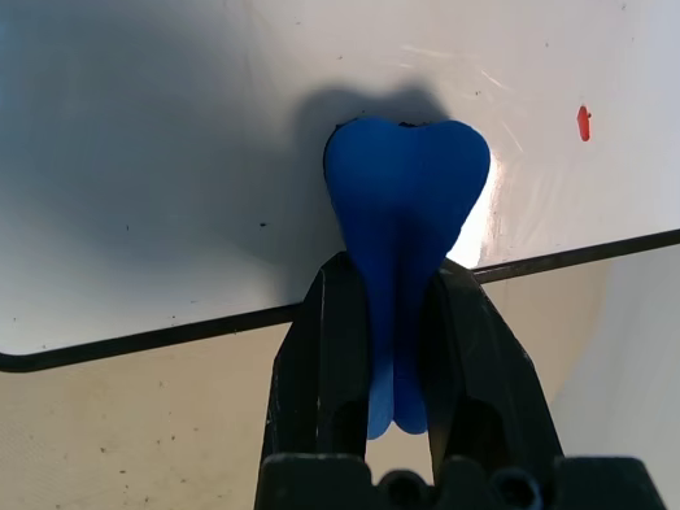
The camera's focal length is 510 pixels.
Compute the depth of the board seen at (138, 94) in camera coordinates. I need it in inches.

4.3

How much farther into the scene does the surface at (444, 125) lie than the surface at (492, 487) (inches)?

1.7

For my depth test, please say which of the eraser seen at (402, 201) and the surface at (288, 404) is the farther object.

eraser seen at (402, 201)

